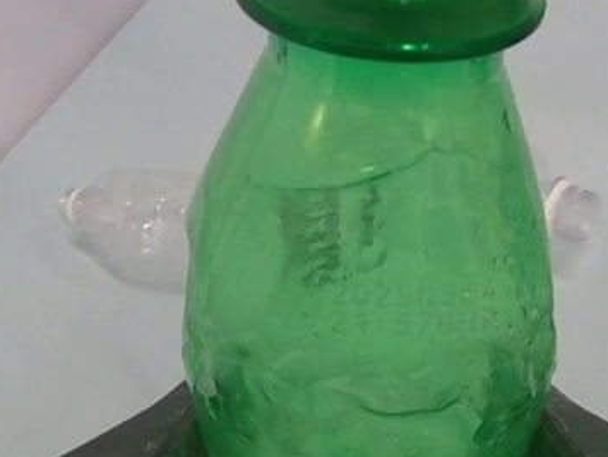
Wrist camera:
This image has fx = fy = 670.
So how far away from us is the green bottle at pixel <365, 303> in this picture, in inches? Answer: 3.3 in
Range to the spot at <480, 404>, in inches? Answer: 3.5 in
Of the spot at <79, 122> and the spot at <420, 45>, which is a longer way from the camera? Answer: the spot at <79, 122>
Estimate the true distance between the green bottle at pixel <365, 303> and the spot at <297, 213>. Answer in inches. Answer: 0.6 in
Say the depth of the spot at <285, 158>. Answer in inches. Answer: 3.3 in
